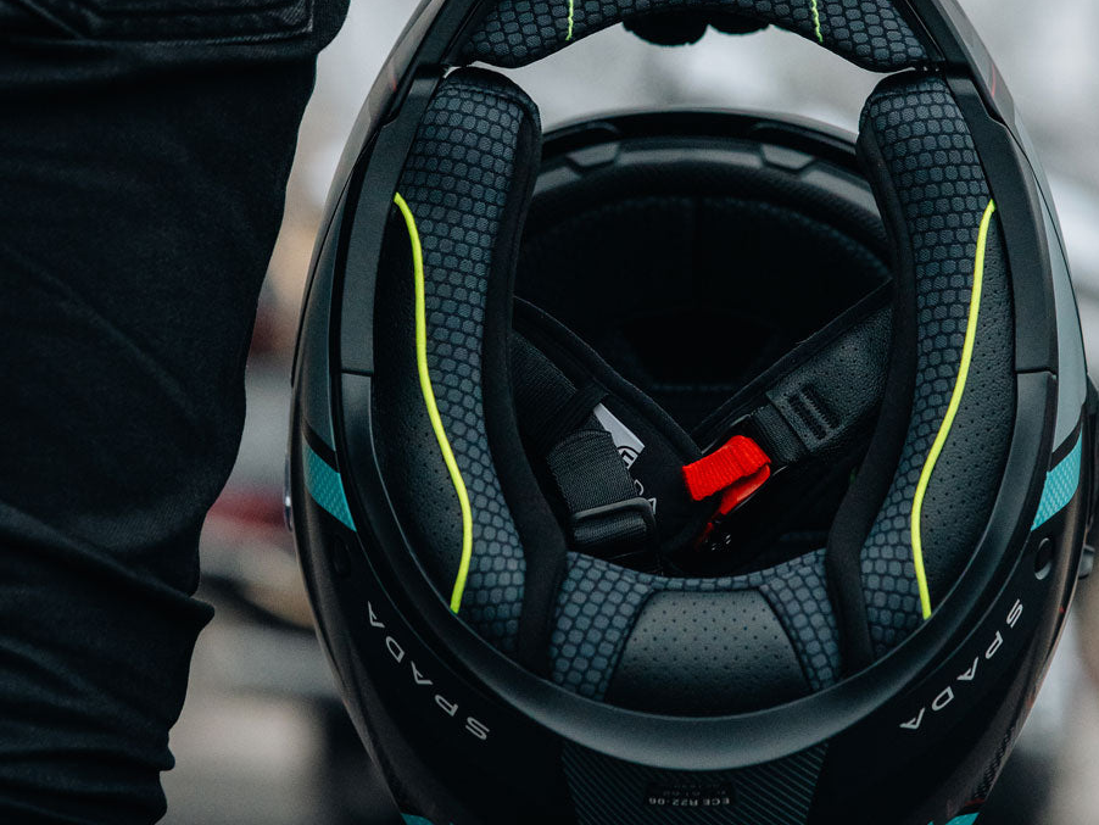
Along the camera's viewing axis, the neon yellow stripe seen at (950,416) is 0.823 m out.
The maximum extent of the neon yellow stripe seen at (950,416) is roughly 0.128 m.
